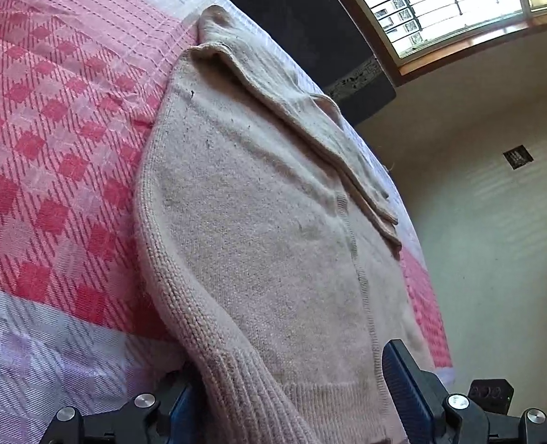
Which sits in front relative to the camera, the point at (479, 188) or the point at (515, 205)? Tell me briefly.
The point at (515, 205) is in front.

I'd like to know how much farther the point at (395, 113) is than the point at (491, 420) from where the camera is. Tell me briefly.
Estimated 5.6 feet.

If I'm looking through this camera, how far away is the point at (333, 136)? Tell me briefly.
Roughly 1.3 feet.

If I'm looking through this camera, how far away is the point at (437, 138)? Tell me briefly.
Roughly 6.3 feet.

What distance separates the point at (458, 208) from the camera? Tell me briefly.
It's about 5.7 feet away.

